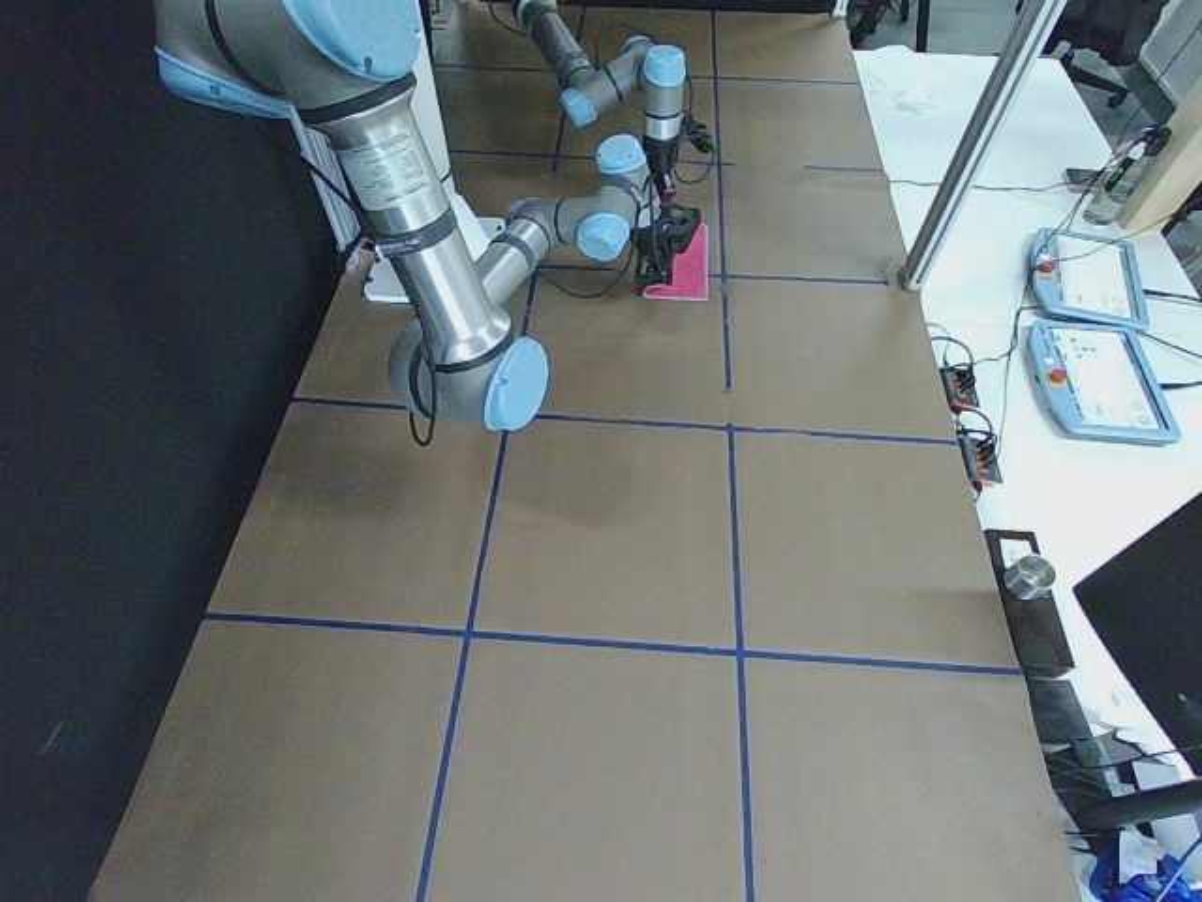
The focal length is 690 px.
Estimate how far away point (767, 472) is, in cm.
118.4
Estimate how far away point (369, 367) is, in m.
1.316
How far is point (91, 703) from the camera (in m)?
0.947
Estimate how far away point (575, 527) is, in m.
1.125
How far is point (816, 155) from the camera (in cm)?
172.1
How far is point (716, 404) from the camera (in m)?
1.270
